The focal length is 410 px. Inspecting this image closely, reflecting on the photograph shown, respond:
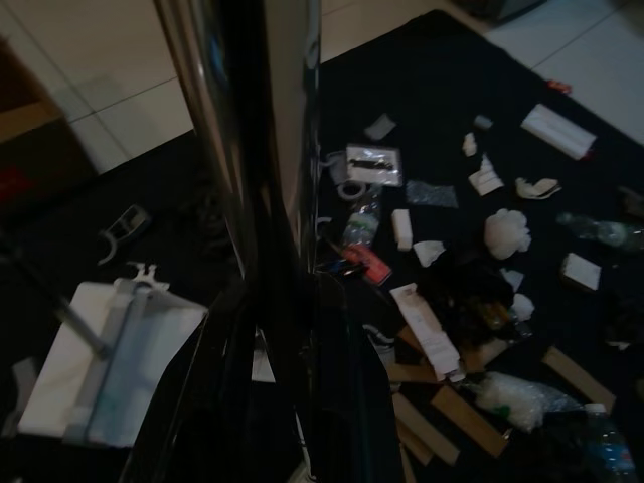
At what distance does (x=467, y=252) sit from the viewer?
2.230 ft

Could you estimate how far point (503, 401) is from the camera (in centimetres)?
64.7

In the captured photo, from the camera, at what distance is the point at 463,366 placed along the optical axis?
26.99 inches

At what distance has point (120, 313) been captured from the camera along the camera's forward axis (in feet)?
2.005

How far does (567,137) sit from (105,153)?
1.106 m

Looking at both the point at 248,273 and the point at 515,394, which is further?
the point at 515,394

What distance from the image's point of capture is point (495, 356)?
2.367 ft

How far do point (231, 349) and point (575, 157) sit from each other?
1.151 meters

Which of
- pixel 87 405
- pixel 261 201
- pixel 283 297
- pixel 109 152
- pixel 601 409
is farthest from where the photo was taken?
pixel 109 152

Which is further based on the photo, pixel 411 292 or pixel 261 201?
pixel 411 292

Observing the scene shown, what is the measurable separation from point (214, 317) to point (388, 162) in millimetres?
854

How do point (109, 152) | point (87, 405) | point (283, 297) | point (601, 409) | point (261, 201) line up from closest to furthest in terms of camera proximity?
1. point (261, 201)
2. point (283, 297)
3. point (87, 405)
4. point (601, 409)
5. point (109, 152)

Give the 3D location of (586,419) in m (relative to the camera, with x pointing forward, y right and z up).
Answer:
(0.667, 0.429, -0.297)

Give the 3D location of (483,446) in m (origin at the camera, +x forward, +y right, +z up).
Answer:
(0.655, 0.256, -0.336)

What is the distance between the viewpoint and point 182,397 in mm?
66

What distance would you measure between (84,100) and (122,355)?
0.642 meters

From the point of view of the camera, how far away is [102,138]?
0.878 m

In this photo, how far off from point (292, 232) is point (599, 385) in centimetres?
86.9

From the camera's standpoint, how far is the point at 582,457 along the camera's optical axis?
2.055ft

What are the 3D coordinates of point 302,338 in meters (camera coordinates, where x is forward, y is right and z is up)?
(0.100, -0.006, -0.025)

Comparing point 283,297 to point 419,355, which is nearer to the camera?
point 283,297

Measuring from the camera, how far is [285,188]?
6.6 centimetres

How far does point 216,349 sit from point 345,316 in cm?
2.5
